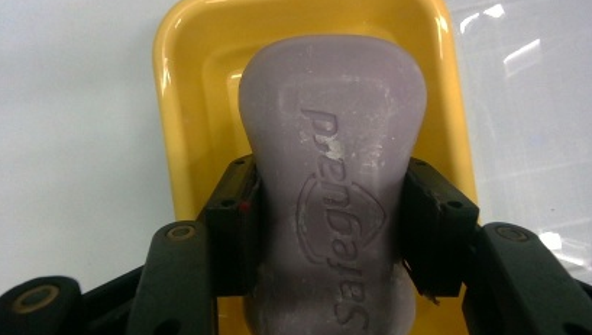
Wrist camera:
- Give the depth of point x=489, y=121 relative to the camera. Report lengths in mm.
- Somewhere near 133 mm.
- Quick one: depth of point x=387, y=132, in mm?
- Roughly 79 mm.
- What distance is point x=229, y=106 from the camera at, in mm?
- I'd estimate 120 mm.
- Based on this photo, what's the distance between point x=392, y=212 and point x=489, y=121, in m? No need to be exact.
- Around 0.08 m.
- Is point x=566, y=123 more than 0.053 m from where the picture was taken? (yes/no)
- yes
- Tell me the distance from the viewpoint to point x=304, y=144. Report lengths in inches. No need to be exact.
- Approximately 3 in.
